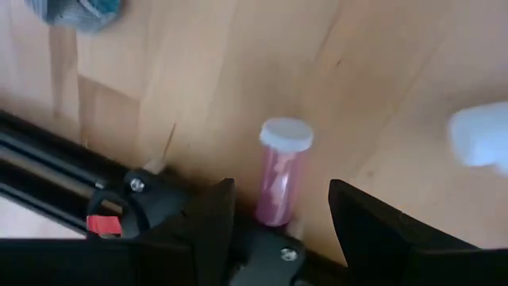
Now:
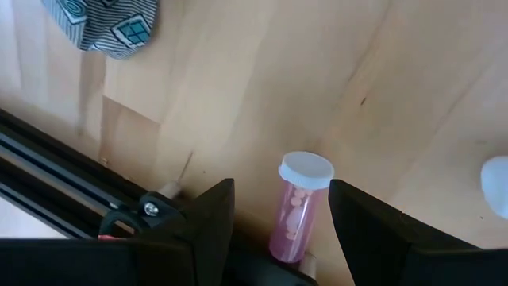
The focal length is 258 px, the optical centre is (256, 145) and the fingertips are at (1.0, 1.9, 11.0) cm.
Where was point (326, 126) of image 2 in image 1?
[302, 90]
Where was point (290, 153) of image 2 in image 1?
[269, 120]
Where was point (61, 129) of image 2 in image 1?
[36, 113]
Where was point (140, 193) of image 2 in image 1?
[124, 170]
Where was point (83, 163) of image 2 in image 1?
[64, 145]
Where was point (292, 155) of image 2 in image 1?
[272, 122]
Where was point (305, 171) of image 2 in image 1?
[285, 136]
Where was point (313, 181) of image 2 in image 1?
[294, 144]
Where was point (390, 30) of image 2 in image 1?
out of view
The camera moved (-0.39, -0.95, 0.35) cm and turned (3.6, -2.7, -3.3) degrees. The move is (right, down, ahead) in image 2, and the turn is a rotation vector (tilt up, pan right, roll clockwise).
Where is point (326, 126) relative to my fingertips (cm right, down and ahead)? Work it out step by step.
Same point in image 1: (302, 90)
Lens distortion: small
Corrected for the turn = (302, 90) rotated by (-3.6, 2.7, 3.3) degrees = (317, 109)
Parallax in y = 109 - 126 = -17 px
Pixels from centre = 109 - 145 = -36 px
Depth = (focal length * move down - pixels from centre * move ahead) / parallax = (258 * (-0.95) - (-36) * 0.35) / (-17) = (-245.1 - (-12.6)) / (-17) = -232.5 / (-17) = 13.7 cm
Right of the camera = (x - centre x) * depth / focal length = (326 - 256) * 13.7 / 258 = 3.7 cm
Down from the camera = (y - centre y) * depth / focal length = (126 - 145) * 13.7 / 258 = -1.0 cm
Offset = (right, down, depth) - fingertips = (3.7, -1.0, 13.7) - (1.0, 1.9, 11.0) = (2.7, -2.9, 2.7) cm
Would closing now pinch that exact spot? no
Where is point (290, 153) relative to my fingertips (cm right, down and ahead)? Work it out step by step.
Same point in image 1: (269, 120)
Lens distortion: small
Corrected for the turn = (269, 120) rotated by (-3.6, 2.7, 3.3) degrees = (282, 137)
Parallax in y = 137 - 153 = -16 px
Pixels from centre = 137 - 145 = -8 px
Depth = (focal length * move down - pixels from centre * move ahead) / parallax = (258 * (-0.95) - (-8) * 0.35) / (-16) = (-245.1 - (-2.8)) / (-16) = -242.3 / (-16) = 15.1 cm
Right of the camera = (x - centre x) * depth / focal length = (290 - 256) * 15.1 / 258 = 2.0 cm
Down from the camera = (y - centre y) * depth / focal length = (153 - 145) * 15.1 / 258 = 0.5 cm
Offset = (right, down, depth) - fingertips = (2.0, 0.5, 15.1) - (1.0, 1.9, 11.0) = (1.0, -1.4, 4.1) cm
Would closing now pinch that exact spot? no
